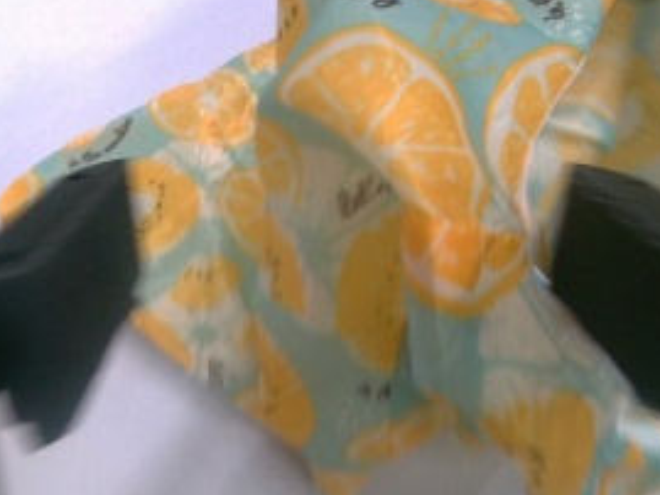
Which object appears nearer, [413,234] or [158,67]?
[413,234]

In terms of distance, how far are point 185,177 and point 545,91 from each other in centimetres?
15.3

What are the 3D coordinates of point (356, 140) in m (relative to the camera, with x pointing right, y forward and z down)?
(0.005, 0.099, -0.020)

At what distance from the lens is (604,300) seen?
0.09 meters

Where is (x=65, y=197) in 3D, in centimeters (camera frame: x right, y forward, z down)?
(-4.3, 8.5, -0.8)

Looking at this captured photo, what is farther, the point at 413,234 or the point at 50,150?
the point at 50,150

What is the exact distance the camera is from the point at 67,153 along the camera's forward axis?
0.22 meters

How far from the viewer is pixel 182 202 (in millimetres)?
214

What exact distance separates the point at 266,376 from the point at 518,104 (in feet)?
0.42

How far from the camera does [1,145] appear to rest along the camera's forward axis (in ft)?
0.75

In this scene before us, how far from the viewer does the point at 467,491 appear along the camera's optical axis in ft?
0.73

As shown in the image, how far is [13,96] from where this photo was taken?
24.1cm

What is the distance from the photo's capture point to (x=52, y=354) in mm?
71

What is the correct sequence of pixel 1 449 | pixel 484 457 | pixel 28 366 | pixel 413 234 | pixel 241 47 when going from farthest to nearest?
pixel 241 47
pixel 484 457
pixel 1 449
pixel 413 234
pixel 28 366

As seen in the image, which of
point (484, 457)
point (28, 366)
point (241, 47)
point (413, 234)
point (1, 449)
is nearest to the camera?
point (28, 366)

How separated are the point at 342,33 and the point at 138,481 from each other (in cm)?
16.6

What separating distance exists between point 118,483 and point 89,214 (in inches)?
5.61

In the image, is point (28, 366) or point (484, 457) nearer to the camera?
point (28, 366)

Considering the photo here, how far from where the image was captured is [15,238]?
7.3 cm

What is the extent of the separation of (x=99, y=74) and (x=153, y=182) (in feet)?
0.27

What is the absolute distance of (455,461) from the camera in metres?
0.23

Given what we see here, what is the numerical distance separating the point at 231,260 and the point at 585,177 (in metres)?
0.14

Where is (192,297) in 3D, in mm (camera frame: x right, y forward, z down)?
(-52, 201, 19)
